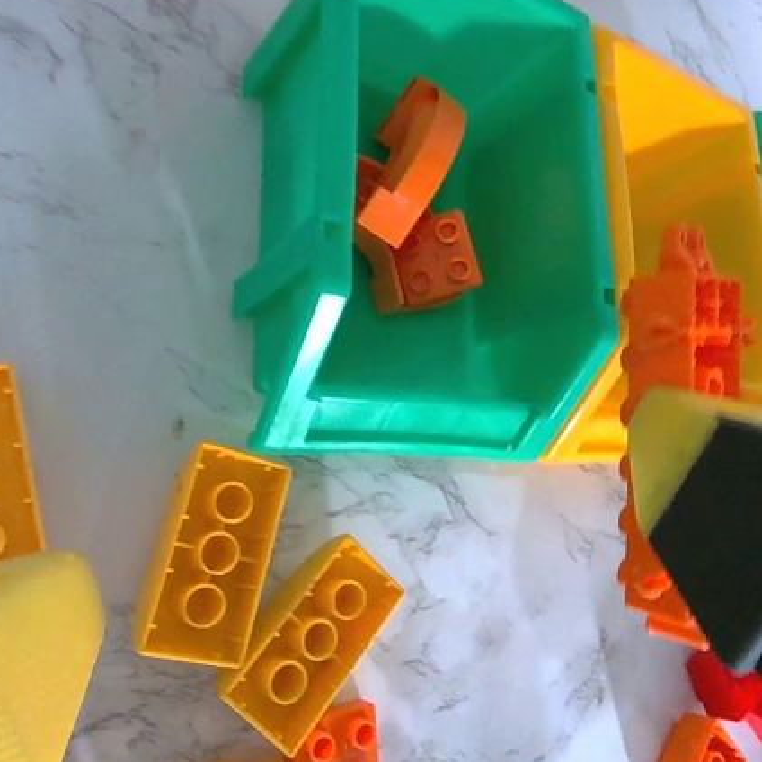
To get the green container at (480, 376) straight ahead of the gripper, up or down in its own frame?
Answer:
Down
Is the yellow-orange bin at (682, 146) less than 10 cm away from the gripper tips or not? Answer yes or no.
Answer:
No
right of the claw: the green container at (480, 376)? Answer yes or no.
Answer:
Yes
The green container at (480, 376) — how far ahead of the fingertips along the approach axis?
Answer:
~199 mm
